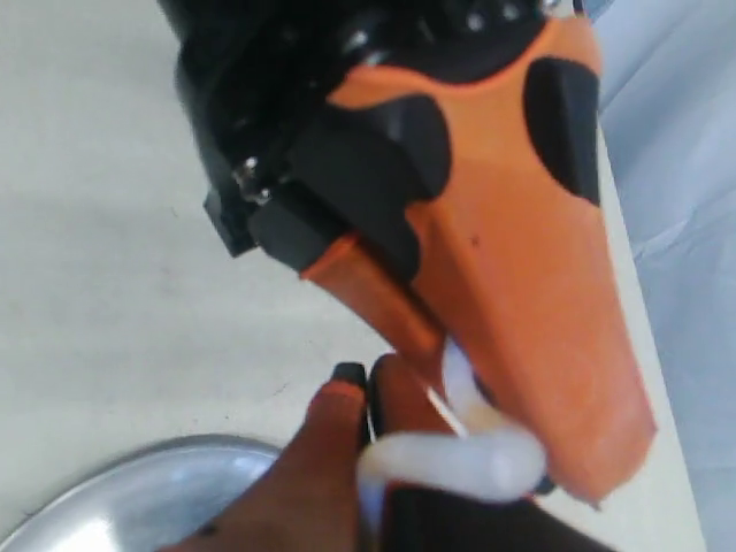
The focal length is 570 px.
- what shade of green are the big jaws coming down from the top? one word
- Orange
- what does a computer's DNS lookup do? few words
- Turns domain names into IP addresses
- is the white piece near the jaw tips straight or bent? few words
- Bent, not straight
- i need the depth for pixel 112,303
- 33.8 cm
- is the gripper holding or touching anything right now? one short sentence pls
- Yes, it's touching a white, tube-like piece.
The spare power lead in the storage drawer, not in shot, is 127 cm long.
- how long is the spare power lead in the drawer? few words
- 127 cm
